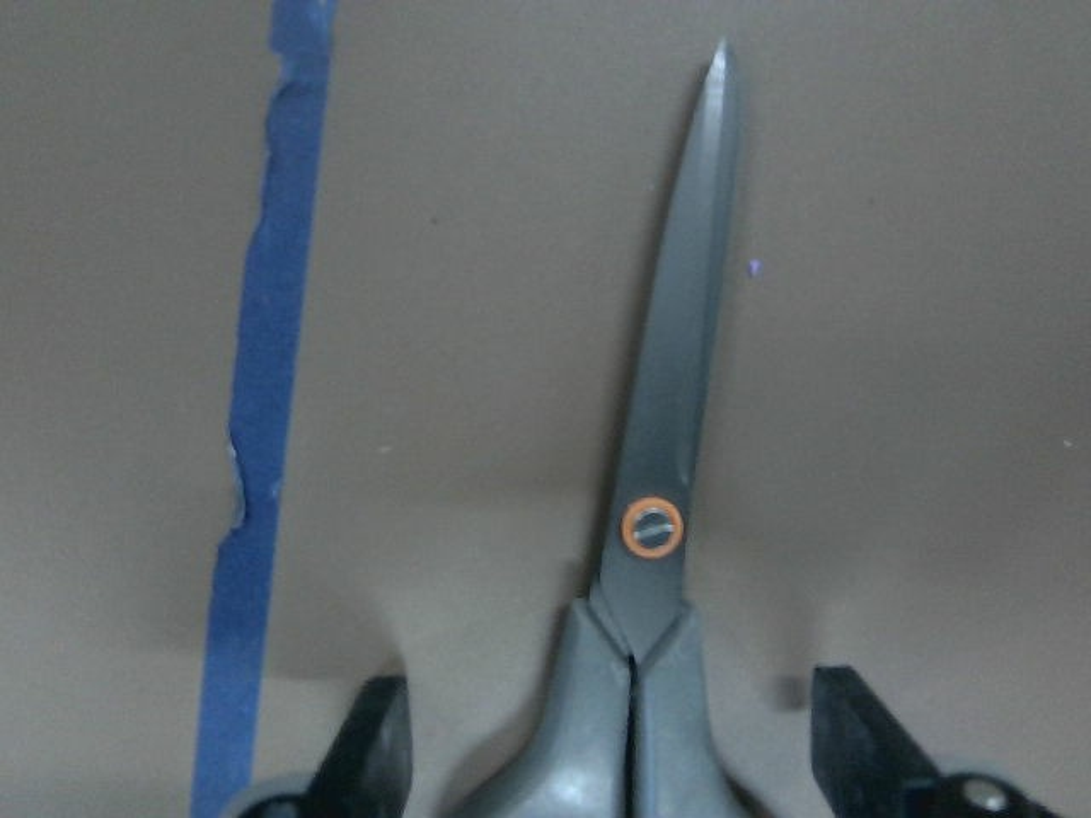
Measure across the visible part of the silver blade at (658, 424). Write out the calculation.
Actual size ~ 9.5 cm
Opposite edges: (630, 650), (698, 103)
Apparent size = sqrt((698 - 630)**2 + (650 - 103)**2) = 551 px
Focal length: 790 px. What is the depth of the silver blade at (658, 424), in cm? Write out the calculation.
Distance = focal length * actual size / apparent size = 790 * 9.5 / 551 = 13.6 cm
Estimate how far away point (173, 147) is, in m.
0.127
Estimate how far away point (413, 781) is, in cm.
14.7
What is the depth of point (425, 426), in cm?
13.8
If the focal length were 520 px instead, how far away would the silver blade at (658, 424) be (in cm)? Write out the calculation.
Distance = focal length * actual size / apparent size = 520 * 9.5 / 551 = 9.0 cm
